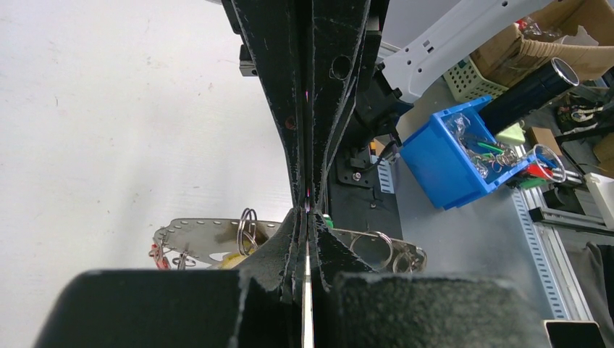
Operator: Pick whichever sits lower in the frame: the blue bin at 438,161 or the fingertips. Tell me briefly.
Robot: In the frame, the fingertips appear lower than the blue bin at 438,161.
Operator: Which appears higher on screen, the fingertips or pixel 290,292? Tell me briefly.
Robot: In the picture, the fingertips appear higher than pixel 290,292.
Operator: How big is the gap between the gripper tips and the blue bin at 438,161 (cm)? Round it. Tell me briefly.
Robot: The straight-line distance between the gripper tips and the blue bin at 438,161 is 44 cm.
